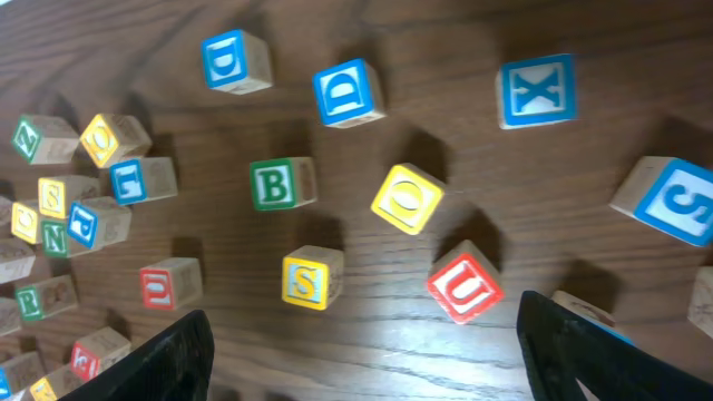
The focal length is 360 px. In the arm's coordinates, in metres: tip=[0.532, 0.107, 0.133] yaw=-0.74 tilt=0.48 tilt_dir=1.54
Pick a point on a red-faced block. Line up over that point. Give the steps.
Red-faced block: pixel (464, 280)
Spot straight below the gripper: (425, 239)
Error right in the picture ≈ 0.025 m
Error up in the picture ≈ -0.015 m
Picture right, in the arm's axes = (cos(yaw), sin(yaw)) = (cos(-0.74), sin(-0.74)) = (0.738, -0.674)
Picture up, in the arm's axes = (-sin(yaw), cos(yaw)) = (0.674, 0.738)
Move = error right × picture right + error up × picture up = 0.025 × (0.738, -0.674) + (-0.015) × (0.674, 0.738) = (0.008, -0.028) m
Target = tip + move = (0.532, 0.107) + (0.008, -0.028) = (0.540, 0.079) m
Length of the move = √(0.008² + (-0.028)²) = 0.029 m
Lined up before moving (within 0.02 m)? 0.029 ≥ 0.02, so no
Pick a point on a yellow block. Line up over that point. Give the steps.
Yellow block: pixel (409, 195)
Spot straight below the gripper: (425, 239)
Error right in the picture ≈ -0.004 m
Error up in the picture ≈ 0.029 m
Picture right, in the arm's axes = (cos(yaw), sin(yaw)) = (cos(-0.74), sin(-0.74)) = (0.738, -0.674)
Picture up, in the arm's axes = (-sin(yaw), cos(yaw)) = (0.674, 0.738)
Move = error right × picture right + error up × picture up = -0.004 × (0.738, -0.674) + 0.029 × (0.674, 0.738) = (0.017, 0.024) m
Target = tip + move = (0.532, 0.107) + (0.017, 0.024) = (0.549, 0.131) m
Length of the move = √(0.017² + 0.024²) = 0.029 m
Lined up before moving (within 0.02 m)? 0.029 ≥ 0.02, so no
